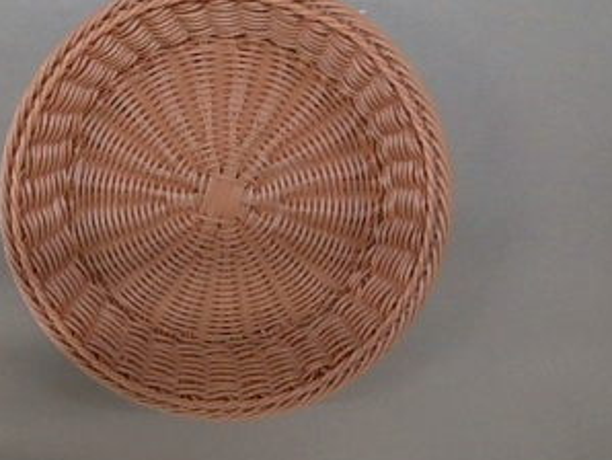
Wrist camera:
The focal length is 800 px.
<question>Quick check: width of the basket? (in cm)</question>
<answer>29.0</answer>
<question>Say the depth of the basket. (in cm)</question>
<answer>55.5</answer>
